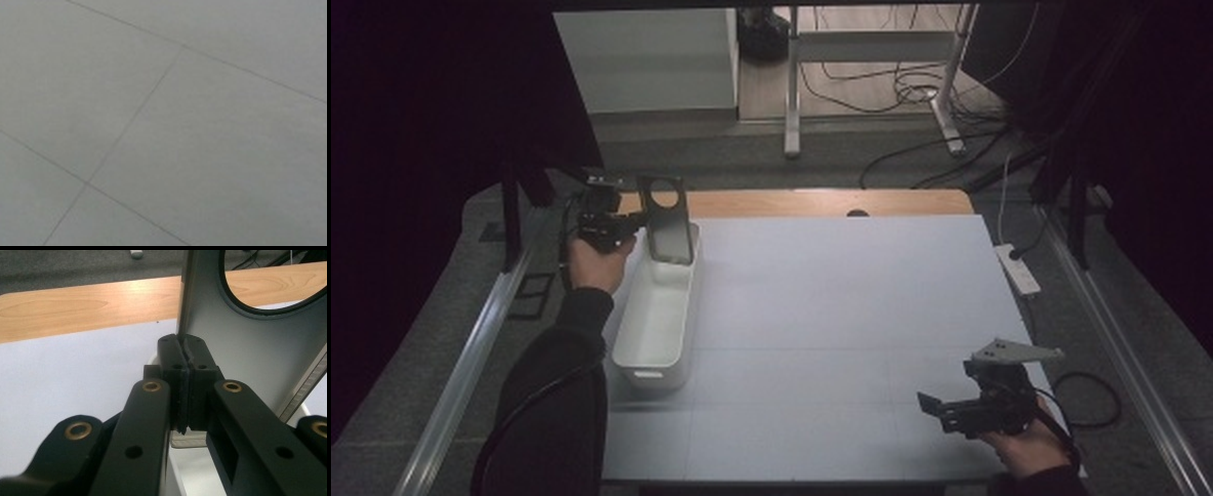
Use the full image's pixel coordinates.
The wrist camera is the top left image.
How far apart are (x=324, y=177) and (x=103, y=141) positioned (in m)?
0.104

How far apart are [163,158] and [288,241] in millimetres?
65

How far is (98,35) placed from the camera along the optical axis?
0.755 ft

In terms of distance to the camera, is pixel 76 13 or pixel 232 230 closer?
pixel 232 230

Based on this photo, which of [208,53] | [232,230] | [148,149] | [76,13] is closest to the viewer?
[232,230]

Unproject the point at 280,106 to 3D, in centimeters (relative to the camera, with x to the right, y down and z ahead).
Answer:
(5.7, -0.8, 19.9)

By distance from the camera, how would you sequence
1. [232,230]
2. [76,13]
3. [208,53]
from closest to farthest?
[232,230], [208,53], [76,13]

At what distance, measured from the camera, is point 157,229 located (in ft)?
0.571

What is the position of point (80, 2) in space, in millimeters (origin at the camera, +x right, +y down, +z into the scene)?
(-52, -75, 244)

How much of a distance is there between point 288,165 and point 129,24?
0.119 m

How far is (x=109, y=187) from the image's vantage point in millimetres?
185

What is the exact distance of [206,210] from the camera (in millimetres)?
177

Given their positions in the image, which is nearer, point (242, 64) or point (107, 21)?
point (242, 64)

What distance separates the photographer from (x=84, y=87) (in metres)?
0.213

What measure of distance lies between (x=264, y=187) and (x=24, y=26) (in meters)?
0.169

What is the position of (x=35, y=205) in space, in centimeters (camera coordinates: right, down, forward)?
(-6.2, 3.9, 18.3)

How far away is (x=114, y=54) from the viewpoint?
22.2 centimetres

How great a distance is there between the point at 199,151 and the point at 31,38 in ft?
0.406

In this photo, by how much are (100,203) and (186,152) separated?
0.157 feet

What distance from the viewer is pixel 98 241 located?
17.3cm

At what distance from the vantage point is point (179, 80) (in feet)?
0.692

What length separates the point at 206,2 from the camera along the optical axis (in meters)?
0.236

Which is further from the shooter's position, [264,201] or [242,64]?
[242,64]
